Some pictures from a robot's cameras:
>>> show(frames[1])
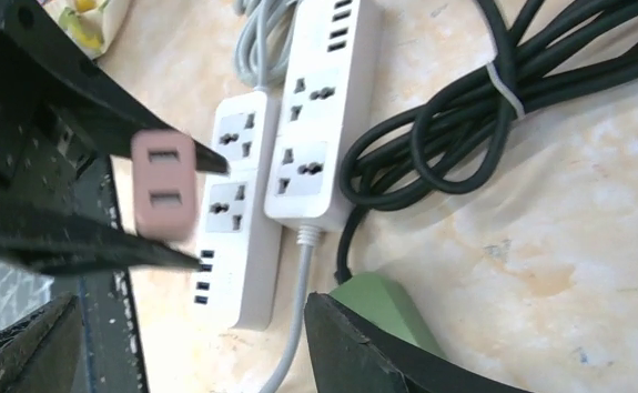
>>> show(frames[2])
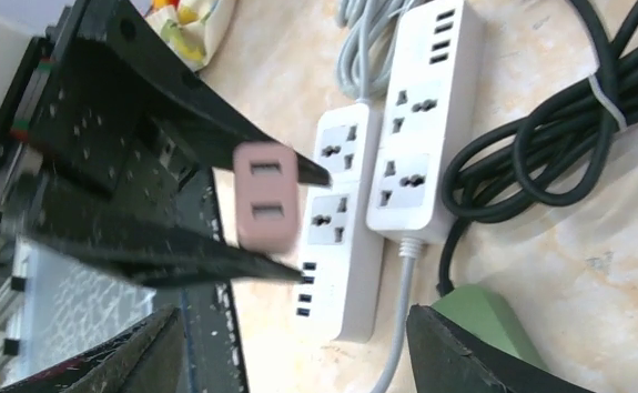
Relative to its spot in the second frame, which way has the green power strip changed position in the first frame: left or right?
Left.
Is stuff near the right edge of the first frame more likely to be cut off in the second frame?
Yes.
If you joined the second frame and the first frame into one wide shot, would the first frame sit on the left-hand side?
No.
